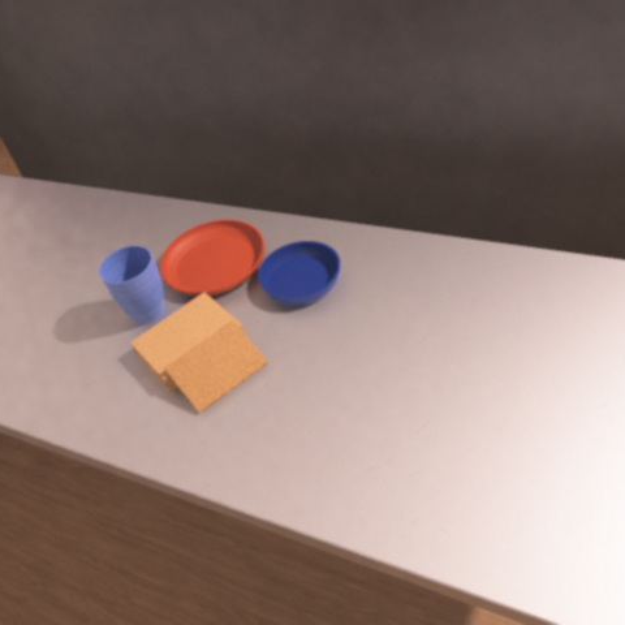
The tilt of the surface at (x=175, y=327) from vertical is 90 deg.
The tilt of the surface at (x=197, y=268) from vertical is 90 deg.
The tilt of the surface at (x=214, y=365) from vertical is 65 deg.
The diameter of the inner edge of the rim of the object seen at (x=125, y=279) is 0.080 m.
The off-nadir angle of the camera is 45 deg.
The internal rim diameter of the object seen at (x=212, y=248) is 0.170 m.
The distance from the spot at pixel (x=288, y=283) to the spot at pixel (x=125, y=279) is 0.256 m.
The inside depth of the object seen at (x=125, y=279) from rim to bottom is 0.096 m.
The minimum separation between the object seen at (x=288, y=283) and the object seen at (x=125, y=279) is 0.148 m.
